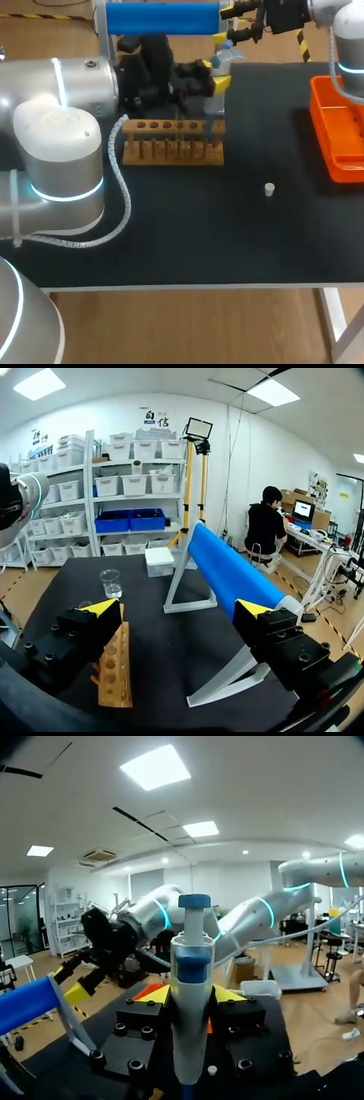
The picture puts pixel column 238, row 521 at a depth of 271 cm.
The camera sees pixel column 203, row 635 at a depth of 37 cm.
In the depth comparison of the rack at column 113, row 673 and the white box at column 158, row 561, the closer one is the rack.
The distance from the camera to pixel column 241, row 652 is 13 cm.
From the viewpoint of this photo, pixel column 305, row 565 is 221 cm away.
